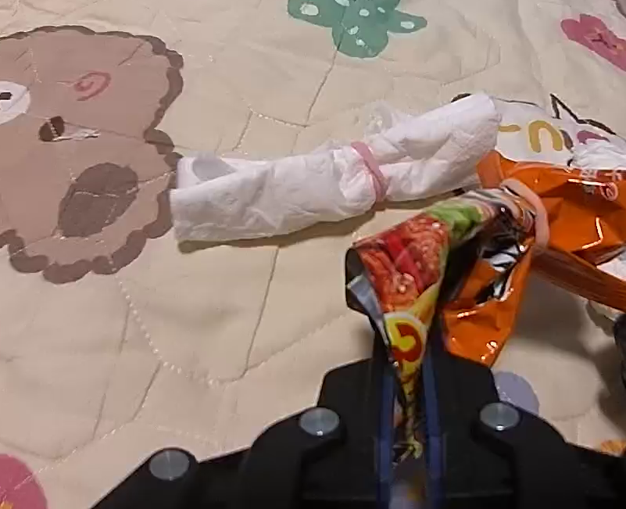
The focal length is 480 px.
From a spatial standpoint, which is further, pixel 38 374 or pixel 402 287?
pixel 38 374

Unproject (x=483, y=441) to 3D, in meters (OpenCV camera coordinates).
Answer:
(0.028, 0.033, 0.074)

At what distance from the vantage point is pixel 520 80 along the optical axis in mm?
287

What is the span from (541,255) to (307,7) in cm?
24.3

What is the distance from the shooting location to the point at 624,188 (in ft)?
0.442

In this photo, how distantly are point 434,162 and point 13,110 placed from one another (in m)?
0.227

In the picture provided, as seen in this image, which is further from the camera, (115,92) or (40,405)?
(115,92)

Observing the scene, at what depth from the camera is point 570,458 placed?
6.4 cm

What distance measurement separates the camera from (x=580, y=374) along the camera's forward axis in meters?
0.179

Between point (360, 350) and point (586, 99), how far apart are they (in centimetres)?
24.9

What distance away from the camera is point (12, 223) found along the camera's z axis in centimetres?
18.8

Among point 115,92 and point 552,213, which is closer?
point 552,213

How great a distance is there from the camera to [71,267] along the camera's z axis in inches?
7.14

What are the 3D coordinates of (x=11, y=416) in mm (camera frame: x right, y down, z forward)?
(-113, 61, 145)

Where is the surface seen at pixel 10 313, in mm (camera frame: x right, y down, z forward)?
(-124, 26, 167)

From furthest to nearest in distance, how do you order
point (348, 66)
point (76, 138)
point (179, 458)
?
point (348, 66) → point (76, 138) → point (179, 458)

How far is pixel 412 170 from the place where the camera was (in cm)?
20.5

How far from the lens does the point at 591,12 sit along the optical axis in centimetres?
35.9

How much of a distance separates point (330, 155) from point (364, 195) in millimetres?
22

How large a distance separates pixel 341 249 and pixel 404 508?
4.23 inches

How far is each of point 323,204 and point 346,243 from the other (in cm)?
2.2

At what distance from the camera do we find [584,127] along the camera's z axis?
0.883 ft

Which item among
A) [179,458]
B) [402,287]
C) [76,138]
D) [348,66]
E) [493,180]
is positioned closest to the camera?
[179,458]
